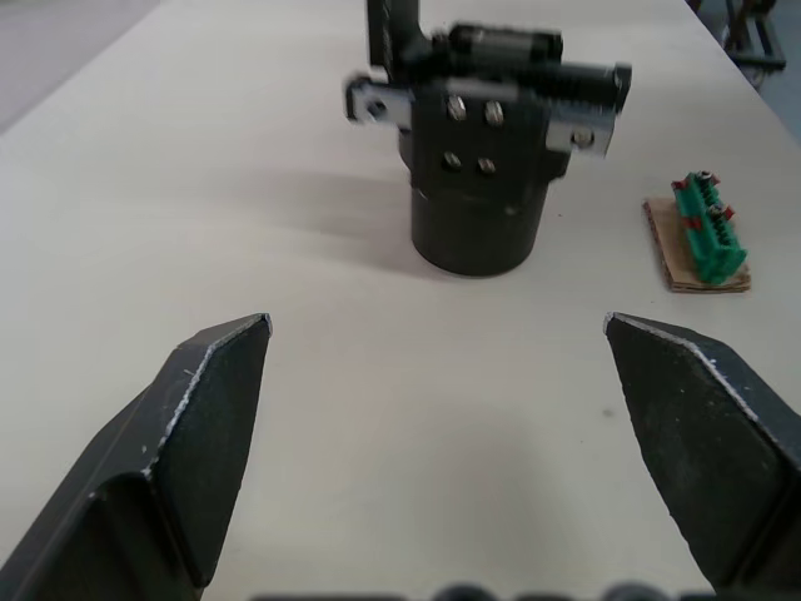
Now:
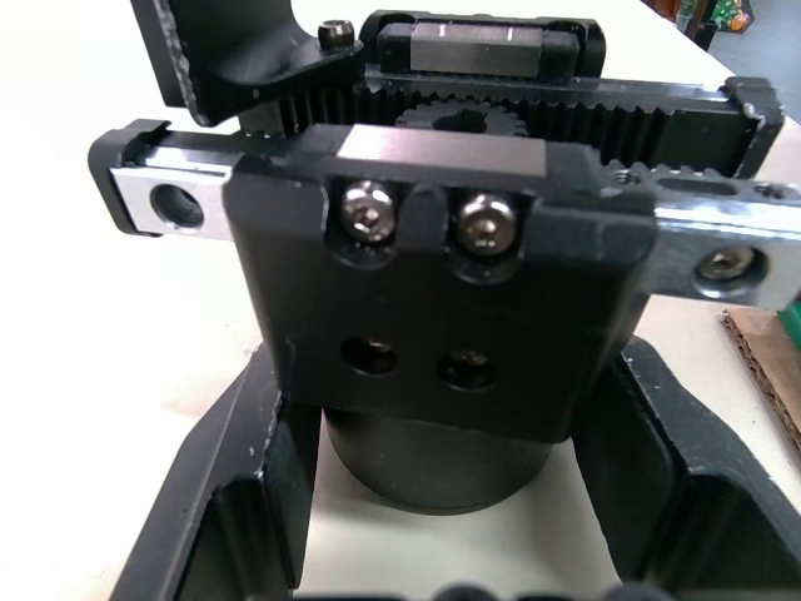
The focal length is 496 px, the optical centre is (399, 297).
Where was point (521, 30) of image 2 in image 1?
[524, 37]
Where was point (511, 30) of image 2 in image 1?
[519, 36]
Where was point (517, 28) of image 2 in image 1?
[522, 35]
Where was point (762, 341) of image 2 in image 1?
[661, 213]
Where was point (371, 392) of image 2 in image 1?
[452, 184]
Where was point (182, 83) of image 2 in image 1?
[385, 51]
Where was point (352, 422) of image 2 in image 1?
[436, 216]
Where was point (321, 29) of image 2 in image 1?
[434, 33]
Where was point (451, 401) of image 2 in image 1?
[483, 188]
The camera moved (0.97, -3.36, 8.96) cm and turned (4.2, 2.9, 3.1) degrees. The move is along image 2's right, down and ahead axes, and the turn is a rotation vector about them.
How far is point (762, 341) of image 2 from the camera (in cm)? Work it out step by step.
Same point in image 1: (661, 213)
Lens distortion: small
Corrected for the turn = (661, 213) rotated by (-4.2, -2.9, -3.1) degrees = (623, 239)
Disparity in x = 623 - 762 = -139 px
Pixels from centre = 623 - 399 = 224 px
Depth = (focal length * move right - pixels from centre * move ahead) / disparity = (496 * 0.97 - 224 * 8.96) / (-139) = (481.12 - 2007.04) / (-139) = -1525.92 / (-139) = 11.0 cm
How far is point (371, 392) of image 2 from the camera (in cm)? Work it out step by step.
Same point in image 1: (452, 184)
Lens distortion: small
Corrected for the turn = (452, 184) rotated by (-4.2, -2.9, -3.1) degrees = (421, 220)
Disparity in y = 220 - 392 = -172 px
Pixels from centre = 220 - 297 = -77 px
Depth = (focal length * move down - pixels from centre * move ahead) / disparity = (496 * (-3.36) - (-77) * 8.96) / (-172) = (-1666.56 - (-689.92)) / (-172) = -976.64 / (-172) = 5.7 cm
